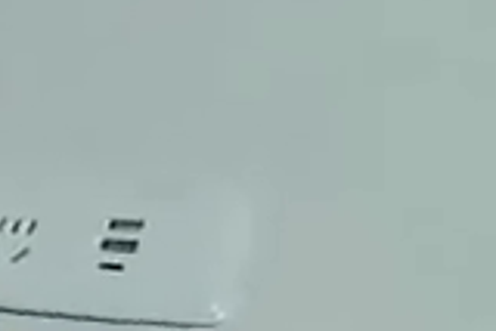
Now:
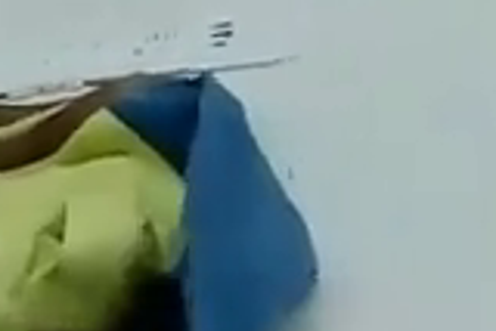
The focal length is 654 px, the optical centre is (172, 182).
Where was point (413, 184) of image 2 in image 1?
out of view
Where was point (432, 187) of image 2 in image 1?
out of view
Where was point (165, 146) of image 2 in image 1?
out of view
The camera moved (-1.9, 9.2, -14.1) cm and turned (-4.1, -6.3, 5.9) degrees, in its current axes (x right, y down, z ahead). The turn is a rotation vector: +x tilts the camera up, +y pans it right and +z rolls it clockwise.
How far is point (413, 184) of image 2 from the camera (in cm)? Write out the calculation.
Match in image 1: out of view, so can't triangulate
Depth by eye ~ 25.9 cm
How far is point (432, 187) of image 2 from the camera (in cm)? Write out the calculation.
Match in image 1: out of view, so can't triangulate
Depth by eye ~ 25.5 cm
